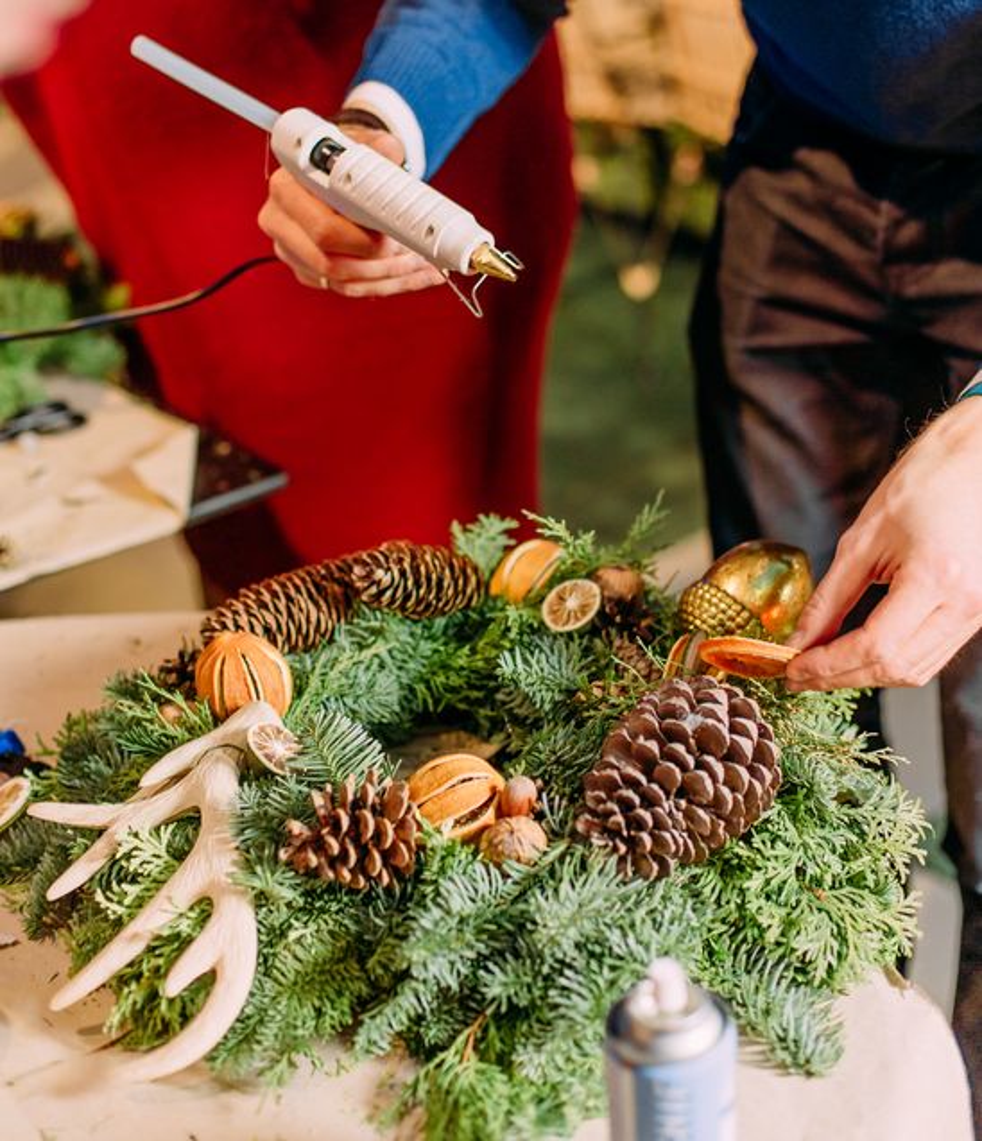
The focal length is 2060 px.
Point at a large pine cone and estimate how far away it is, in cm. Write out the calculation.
Pixel: (680, 776)
Opposite edges: (597, 846), (757, 704)
Size in the image = sqrt((757 - 597)^2 + (846 - 704)^2) = 214 px
True size: about 11.8 cm
Depth = focal length * true size / size in the image = 2060 * 11.8 / 214 = 113.6 cm
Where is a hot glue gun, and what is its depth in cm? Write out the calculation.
Pixel: (357, 180)
Opposite edges: (138, 36), (515, 280)
Size in the image = sqrt((515 - 138)^2 + (280 - 36)^2) = 449 px
True size: about 27.9 cm
Depth = focal length * true size / size in the image = 2060 * 27.9 / 449 = 128.0 cm
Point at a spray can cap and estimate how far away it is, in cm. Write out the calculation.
Pixel: (665, 1016)
Opposite edges: (610, 1030), (714, 1003)
Size in the image = sqrt((714 - 610)^2 + (1030 - 1003)^2) = 107 px
True size: about 5.0 cm
Depth = focal length * true size / size in the image = 2060 * 5.0 / 107 = 96.3 cm
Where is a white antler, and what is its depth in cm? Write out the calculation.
Pixel: (183, 889)
Opposite edges: (162, 1075), (190, 742)
Size in the image = sqrt((190 - 162)^2 + (1075 - 742)^2) = 334 px
True size: about 18.8 cm
Depth = focal length * true size / size in the image = 2060 * 18.8 / 334 = 116.0 cm
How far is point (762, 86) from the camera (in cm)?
161.9
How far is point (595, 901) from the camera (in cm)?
110.7
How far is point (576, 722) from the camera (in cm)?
126.6
